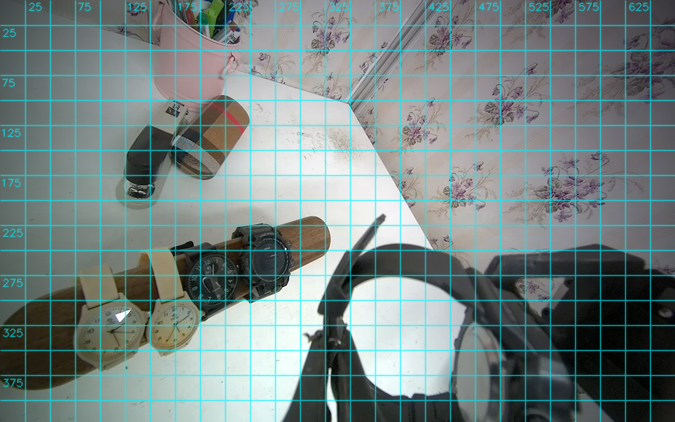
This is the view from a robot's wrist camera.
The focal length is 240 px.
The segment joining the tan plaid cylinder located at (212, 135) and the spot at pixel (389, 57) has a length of 60.4 cm.
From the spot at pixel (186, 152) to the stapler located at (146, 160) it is 6.6 cm.
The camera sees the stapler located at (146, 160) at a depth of 23.4 cm.
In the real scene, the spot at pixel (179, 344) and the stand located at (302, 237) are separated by 14.1 cm, point to point.
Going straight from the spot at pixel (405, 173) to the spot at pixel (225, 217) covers 57.1 cm.
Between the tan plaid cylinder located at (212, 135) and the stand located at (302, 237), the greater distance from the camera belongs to the tan plaid cylinder.
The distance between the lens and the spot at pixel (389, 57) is 70.9 cm.
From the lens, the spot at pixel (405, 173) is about 74.1 cm away.
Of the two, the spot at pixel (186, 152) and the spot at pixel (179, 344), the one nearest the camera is the spot at pixel (179, 344).
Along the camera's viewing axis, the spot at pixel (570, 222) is 50.5 cm out.
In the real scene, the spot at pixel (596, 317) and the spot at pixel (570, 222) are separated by 53.8 cm, point to point.
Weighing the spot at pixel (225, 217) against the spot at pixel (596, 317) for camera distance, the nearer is the spot at pixel (596, 317).
